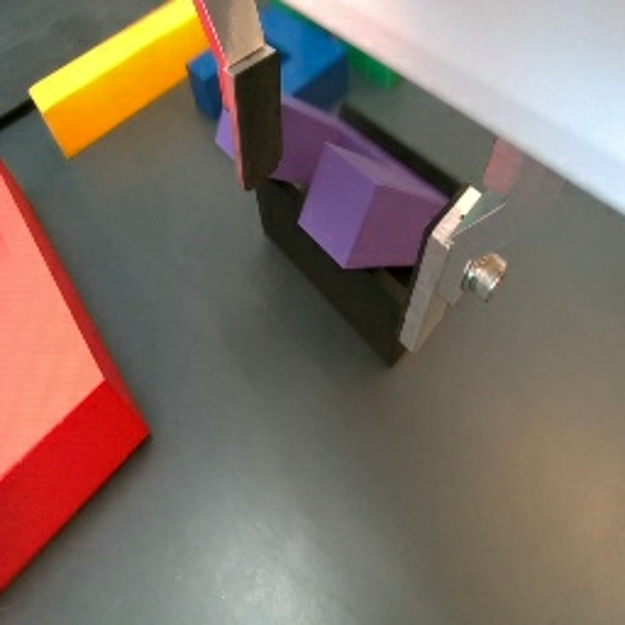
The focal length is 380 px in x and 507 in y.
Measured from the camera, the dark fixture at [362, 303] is 21.0 centimeters away.
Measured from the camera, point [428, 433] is 20.2 centimeters away.
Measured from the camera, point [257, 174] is 16.4 centimeters away.
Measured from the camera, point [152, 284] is 26.5 centimeters away.
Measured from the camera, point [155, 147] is 33.3 centimeters away.
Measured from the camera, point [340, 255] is 16.5 centimeters away.
